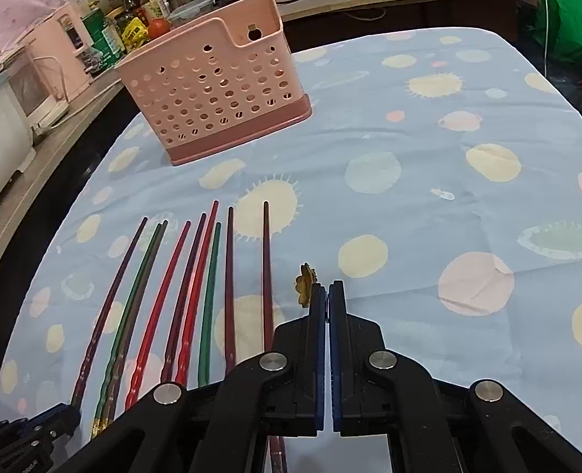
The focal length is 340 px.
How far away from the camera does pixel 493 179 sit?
8.95 inches

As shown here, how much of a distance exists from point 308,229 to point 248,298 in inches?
2.78

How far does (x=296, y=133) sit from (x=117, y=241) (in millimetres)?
232

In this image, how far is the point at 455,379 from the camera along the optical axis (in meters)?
0.159

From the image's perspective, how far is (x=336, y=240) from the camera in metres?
0.248

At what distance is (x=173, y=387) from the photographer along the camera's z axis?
0.232 ft

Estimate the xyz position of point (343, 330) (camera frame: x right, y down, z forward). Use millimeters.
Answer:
(15, 27, 94)

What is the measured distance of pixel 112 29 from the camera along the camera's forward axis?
0.867m

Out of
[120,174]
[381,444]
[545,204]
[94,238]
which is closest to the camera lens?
[381,444]

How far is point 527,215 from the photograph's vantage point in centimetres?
19.9

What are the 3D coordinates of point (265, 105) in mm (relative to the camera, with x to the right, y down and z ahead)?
(-30, -143, 352)

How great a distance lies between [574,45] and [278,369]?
3.466ft

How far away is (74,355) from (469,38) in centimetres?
64.7

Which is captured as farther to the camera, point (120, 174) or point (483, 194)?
point (120, 174)

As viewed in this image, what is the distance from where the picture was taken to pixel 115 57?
824mm

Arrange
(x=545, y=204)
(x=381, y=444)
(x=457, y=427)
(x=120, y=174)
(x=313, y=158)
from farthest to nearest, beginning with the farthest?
(x=120, y=174) > (x=313, y=158) > (x=545, y=204) > (x=381, y=444) > (x=457, y=427)

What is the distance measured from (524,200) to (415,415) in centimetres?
21.8

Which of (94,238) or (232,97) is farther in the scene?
(94,238)

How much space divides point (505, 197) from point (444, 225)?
2.19 inches

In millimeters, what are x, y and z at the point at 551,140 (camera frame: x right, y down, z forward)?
(233, -83, 229)

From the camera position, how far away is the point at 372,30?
71.5cm

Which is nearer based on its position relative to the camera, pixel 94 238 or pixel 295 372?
pixel 295 372

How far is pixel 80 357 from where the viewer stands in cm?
26.0
